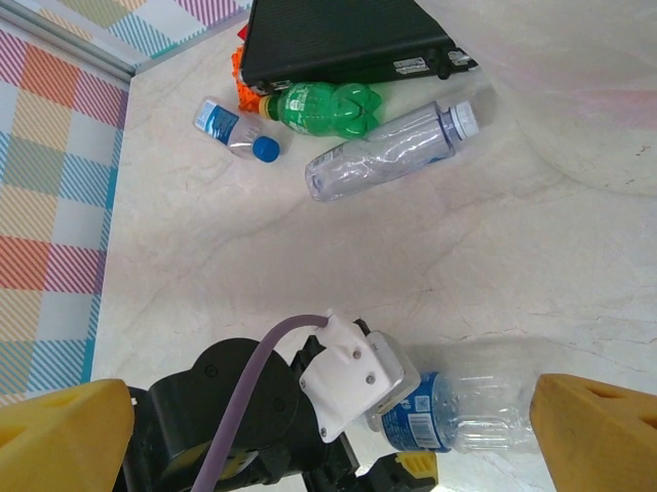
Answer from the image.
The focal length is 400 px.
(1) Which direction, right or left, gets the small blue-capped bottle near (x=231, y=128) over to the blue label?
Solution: right
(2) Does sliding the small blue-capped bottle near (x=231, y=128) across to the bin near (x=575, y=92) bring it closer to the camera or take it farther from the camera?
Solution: closer
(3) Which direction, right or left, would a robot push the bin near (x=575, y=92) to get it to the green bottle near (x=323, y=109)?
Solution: left
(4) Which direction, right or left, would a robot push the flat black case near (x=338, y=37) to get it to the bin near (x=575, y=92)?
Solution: right
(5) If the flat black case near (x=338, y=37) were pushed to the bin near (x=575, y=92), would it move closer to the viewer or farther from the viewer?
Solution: closer
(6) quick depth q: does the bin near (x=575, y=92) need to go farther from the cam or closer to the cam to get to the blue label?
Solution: farther
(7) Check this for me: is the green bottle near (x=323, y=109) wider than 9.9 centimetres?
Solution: No.
